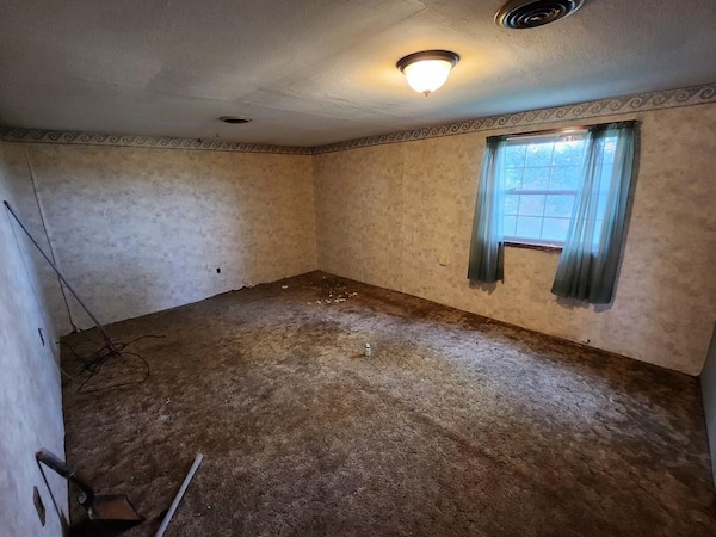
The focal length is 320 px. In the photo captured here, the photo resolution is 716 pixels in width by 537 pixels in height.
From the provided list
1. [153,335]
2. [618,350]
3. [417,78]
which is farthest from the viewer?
[153,335]

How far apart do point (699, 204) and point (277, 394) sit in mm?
3323

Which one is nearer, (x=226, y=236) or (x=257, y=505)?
(x=257, y=505)

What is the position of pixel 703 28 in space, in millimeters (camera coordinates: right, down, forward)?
(1393, -973, 1280)

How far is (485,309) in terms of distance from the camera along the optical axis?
11.8 ft

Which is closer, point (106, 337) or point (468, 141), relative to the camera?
point (106, 337)

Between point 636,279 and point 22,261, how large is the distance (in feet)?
15.6

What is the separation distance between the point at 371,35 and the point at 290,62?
1.56 feet

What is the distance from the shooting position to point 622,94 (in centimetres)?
234

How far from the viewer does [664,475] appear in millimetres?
1707

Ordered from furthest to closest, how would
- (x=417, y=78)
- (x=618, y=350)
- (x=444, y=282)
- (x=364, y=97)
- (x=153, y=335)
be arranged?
(x=444, y=282)
(x=153, y=335)
(x=618, y=350)
(x=364, y=97)
(x=417, y=78)

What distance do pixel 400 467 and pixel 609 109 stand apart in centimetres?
301

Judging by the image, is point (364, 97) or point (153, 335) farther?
point (153, 335)

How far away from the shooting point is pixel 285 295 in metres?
4.42

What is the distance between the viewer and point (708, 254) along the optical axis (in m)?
2.29

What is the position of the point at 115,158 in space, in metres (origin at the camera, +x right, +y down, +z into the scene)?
(-2.67, -1.22, 3.38)

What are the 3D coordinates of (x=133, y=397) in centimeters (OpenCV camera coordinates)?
(-168, 96, 234)

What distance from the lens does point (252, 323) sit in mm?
3530

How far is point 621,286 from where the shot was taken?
268cm

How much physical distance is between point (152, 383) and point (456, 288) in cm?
316

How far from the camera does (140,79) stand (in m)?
1.68

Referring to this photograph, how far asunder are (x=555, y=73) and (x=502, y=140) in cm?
125

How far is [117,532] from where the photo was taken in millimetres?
1446
